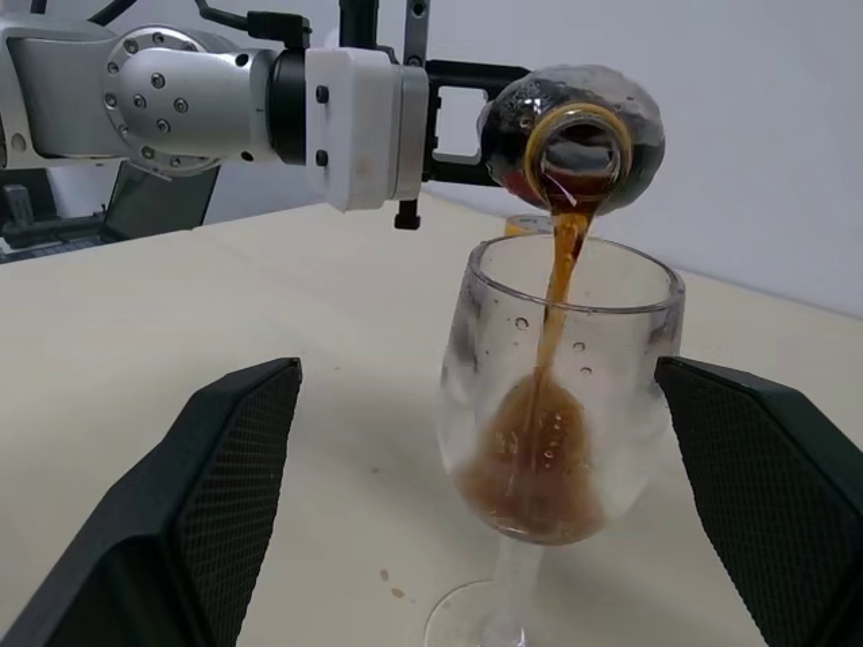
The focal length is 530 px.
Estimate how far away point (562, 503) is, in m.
0.15
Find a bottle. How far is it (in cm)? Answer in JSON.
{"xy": [607, 128], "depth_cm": 14.3}
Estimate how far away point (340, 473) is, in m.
0.33
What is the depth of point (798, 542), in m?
0.07
